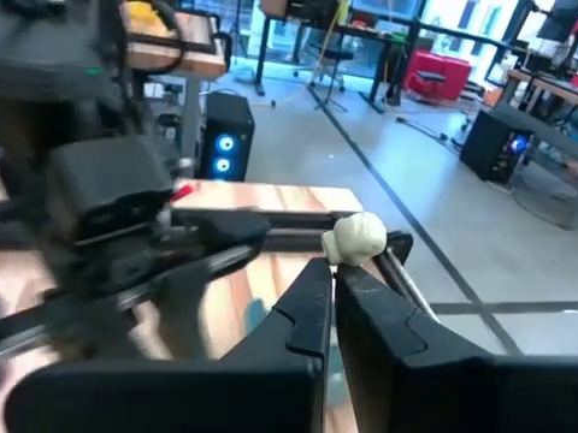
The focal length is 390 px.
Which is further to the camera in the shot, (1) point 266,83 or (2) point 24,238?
(1) point 266,83

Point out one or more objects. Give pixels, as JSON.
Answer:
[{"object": "pale whitish decoration", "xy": [355, 236]}]

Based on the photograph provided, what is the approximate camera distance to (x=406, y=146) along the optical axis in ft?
11.85

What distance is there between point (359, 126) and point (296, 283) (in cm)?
390.9

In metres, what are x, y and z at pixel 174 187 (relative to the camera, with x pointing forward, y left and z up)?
(0.186, 0.054, 0.014)

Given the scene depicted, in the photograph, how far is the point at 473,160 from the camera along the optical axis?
3370 millimetres

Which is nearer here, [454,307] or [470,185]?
[454,307]

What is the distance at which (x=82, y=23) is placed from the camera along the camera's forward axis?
0.594 ft

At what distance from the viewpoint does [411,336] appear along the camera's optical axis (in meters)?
0.07

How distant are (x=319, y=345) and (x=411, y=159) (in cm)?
347.0

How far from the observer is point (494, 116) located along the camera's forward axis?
126.72 inches

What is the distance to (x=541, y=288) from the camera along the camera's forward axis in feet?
6.79

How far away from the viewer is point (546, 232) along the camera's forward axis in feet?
8.75

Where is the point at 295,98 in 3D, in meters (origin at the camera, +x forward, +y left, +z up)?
(4.214, -0.076, 1.276)

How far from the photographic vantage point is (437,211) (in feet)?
8.56

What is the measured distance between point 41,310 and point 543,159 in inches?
161.51

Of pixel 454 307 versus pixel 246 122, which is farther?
pixel 246 122

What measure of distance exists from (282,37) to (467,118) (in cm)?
238.4
